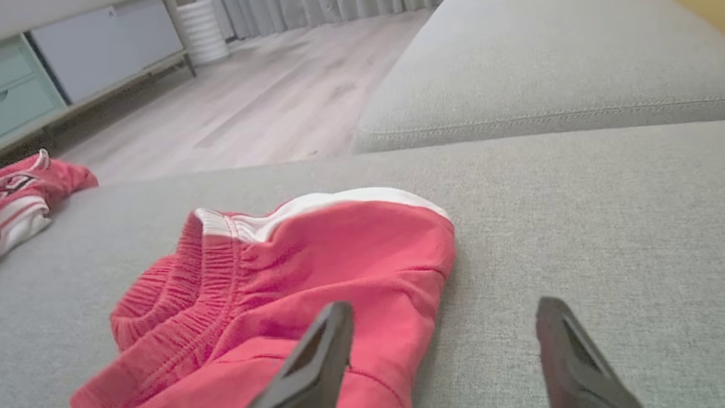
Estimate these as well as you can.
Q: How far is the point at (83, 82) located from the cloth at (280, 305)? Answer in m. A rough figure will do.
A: 2.6m
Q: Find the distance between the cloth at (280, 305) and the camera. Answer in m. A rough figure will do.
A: 0.2m
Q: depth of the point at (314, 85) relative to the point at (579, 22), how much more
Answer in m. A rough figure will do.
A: 1.6m
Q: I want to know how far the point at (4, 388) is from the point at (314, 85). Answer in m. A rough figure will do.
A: 2.1m
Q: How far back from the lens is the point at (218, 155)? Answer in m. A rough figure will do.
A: 1.8m
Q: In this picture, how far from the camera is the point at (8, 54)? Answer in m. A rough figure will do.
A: 2.1m
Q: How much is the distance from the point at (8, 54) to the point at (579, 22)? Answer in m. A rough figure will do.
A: 2.2m
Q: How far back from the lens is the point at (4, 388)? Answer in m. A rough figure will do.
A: 0.3m
